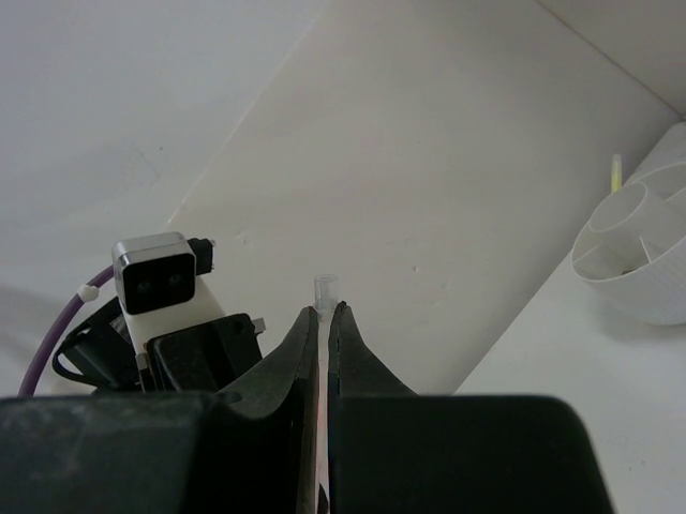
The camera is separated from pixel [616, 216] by 43.1 centimetres.
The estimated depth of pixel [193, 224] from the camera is 70.9 centimetres.
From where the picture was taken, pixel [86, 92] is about 69.8 centimetres away.
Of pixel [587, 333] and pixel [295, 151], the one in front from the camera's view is pixel [587, 333].
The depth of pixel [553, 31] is 67.6 centimetres.
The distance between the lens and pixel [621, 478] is 36.1 centimetres.
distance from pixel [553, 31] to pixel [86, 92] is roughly 77.4 centimetres
